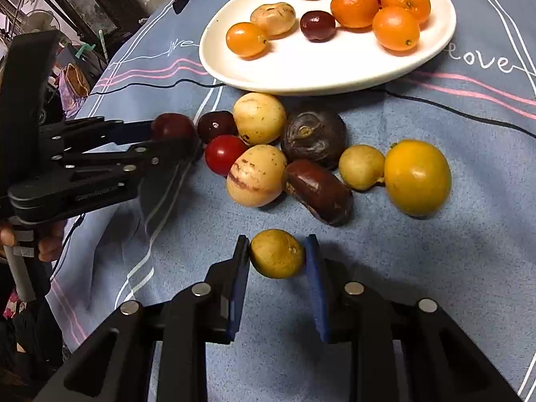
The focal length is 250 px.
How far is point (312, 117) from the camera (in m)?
0.152
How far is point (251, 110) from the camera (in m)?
0.160
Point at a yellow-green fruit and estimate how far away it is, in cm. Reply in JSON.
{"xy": [276, 252], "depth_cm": 10.9}
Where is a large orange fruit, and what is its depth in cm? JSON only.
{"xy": [354, 8], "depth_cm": 16.3}
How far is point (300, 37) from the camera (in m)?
0.210
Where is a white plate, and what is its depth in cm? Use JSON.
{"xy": [349, 62], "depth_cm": 17.7}
